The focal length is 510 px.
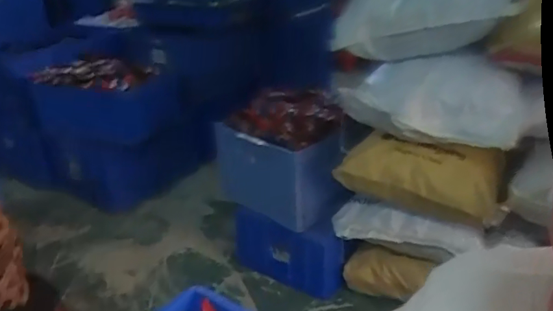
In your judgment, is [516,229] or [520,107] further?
[516,229]

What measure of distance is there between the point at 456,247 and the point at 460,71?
1.642ft

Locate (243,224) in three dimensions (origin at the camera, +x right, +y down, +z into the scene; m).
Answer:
(-0.122, 0.256, 1.881)

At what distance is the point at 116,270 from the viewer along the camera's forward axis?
1922 millimetres

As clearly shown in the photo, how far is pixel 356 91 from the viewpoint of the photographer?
1376mm

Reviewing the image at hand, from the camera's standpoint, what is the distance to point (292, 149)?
1.487m

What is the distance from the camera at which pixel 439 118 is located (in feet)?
4.096

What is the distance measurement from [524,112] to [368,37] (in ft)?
1.455

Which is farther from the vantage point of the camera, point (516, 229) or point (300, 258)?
point (300, 258)

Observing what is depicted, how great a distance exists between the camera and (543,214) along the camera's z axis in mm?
1260

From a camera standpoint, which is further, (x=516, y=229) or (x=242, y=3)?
(x=242, y=3)

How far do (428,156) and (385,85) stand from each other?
0.726ft

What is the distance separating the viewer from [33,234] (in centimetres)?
204.8

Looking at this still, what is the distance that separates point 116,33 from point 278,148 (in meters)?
1.211

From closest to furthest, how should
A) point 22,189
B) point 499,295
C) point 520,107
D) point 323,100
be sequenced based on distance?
point 499,295 → point 520,107 → point 323,100 → point 22,189

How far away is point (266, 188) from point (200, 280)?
50.1cm

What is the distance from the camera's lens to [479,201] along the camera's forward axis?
1.310 metres

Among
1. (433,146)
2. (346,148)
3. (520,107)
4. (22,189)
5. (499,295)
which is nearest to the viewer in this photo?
(499,295)

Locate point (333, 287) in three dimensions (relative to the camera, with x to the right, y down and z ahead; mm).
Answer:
(192, 447, 1715)

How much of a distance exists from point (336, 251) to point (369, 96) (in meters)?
0.585

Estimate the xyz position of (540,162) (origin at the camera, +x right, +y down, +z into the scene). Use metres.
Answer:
(0.657, 0.019, 1.263)

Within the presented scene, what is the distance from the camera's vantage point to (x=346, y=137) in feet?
4.957

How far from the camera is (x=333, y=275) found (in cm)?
170.5
